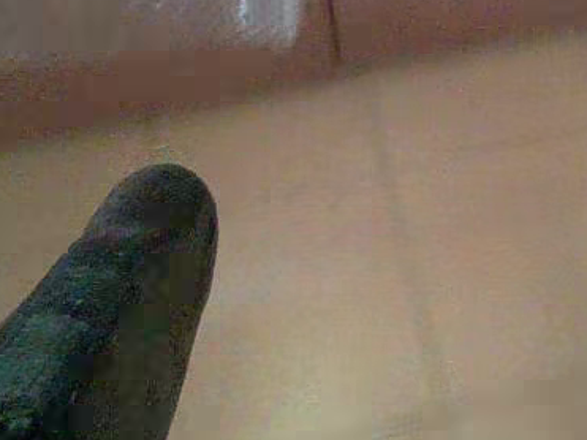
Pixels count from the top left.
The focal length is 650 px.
Prompt: Any idea how far the point at 431,223 is from the point at 163,147 in cm? Tell me briefly.
Response: About 37.1 centimeters.

Prompt: What distance is the point at 163,147 from the camera at in cm? Tell me briefly.
Response: Approximately 87.9 centimeters.

Prompt: the point at 431,223 further from lens than the point at 209,235
Write 1 for yes and 0 for no.
Response: 1

Prompt: Compute the depth of the point at 462,105 in camera coordinates. In cm, please. Answer in a sentence.
Response: It's 81.4 centimeters away.

Prompt: What's the depth of the point at 356,174 in this frame in cm? Tell me briefly.
Response: Roughly 81.6 centimeters from the viewpoint.

Prompt: If you measured from the camera, would the point at 443,95 or the point at 53,333 be closer? Answer in a sentence.
Response: The point at 53,333 is nearer the lens.

